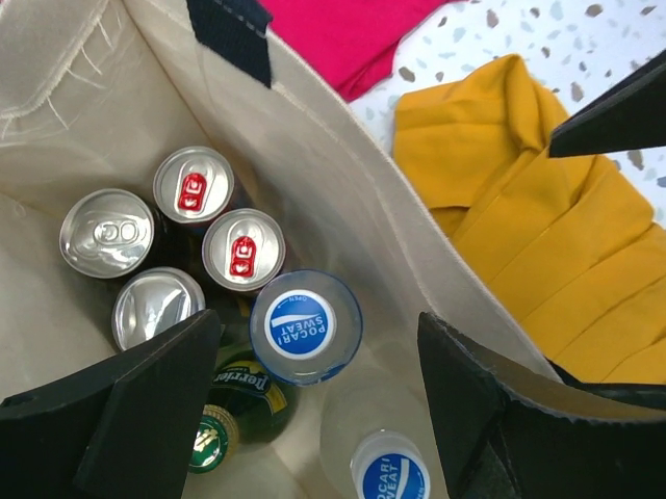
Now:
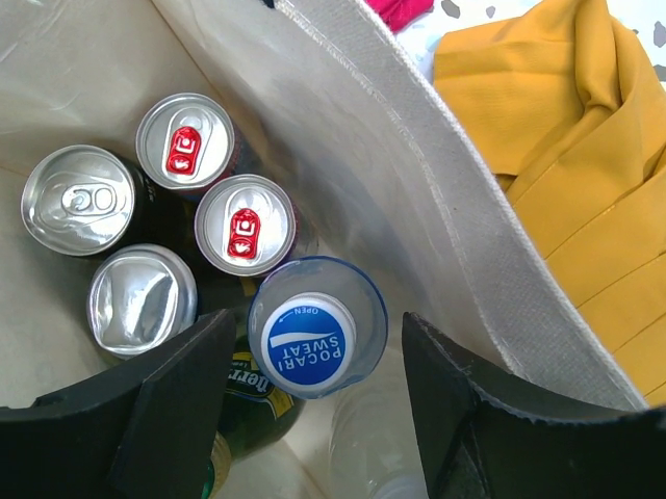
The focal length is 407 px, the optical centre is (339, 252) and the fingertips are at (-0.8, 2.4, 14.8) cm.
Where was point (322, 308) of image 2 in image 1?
[310, 296]
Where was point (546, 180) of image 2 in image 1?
[493, 209]
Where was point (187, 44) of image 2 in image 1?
[196, 110]
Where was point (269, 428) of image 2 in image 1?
[266, 422]
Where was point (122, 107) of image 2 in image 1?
[143, 159]
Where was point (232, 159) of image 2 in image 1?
[232, 198]
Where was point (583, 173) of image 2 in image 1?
[521, 202]
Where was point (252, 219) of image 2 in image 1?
[249, 245]
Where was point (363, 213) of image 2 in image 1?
[339, 237]
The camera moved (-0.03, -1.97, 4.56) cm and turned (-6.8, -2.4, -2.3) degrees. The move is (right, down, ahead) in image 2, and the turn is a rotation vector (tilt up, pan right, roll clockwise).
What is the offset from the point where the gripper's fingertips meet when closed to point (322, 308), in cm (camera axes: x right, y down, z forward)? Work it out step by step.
In image 1: (310, 296)
Lens distortion: small
Corrected for the turn = (310, 296) rotated by (6.8, 2.4, 2.3) degrees = (326, 247)
Parallax in y = 247 − 308 = -61 px
Pixels from centre = 247 − 252 = -5 px
Depth = (focal length × move down − pixels from centre × move ahead) ÷ parallax = (407 × (-1.97) − (-5) × 4.56) ÷ (-61) = (-801.79 − (-22.8)) ÷ (-61) = -778.99 ÷ (-61) = 12.8 cm
Right of the camera = (x − centre x) × depth ÷ focal length = (322 − 339) × 12.8 ÷ 407 = -0.5 cm
Down from the camera = (y − centre y) × depth ÷ focal length = (308 − 252) × 12.8 ÷ 407 = 1.8 cm
From the fingertips = (right, down, depth) − fingertips = (-0.5, 1.8, 12.8) − (-0.8, 2.4, 14.8) = (0.3, -0.6, -2.0) cm
Between the fingers? no
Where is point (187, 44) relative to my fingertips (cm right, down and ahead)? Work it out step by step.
In image 1: (196, 110)
Lens distortion: small
Corrected for the turn = (196, 110) rotated by (6.8, 2.4, 2.3) degrees = (215, 50)
Parallax in x = 215 − 187 = 28 px
Pixels from centre = 215 − 339 = -124 px
Depth = (focal length × move right − pixels from centre × move ahead) ÷ parallax = (407 × (-0.03) − (-124) × 4.56) ÷ 28 = (-12.21 − (-565.44)) ÷ 28 = 553.23 ÷ 28 = 19.8 cm
Right of the camera ≈ -7.5 cm
Down from the camera ≈ -10.3 cm
From the fingertips = (right, down, depth) − fingertips = (-7.5, -10.3, 19.8) − (-0.8, 2.4, 14.8) = (-6.7, -12.7, 5.0) cm
Between the fingers? no
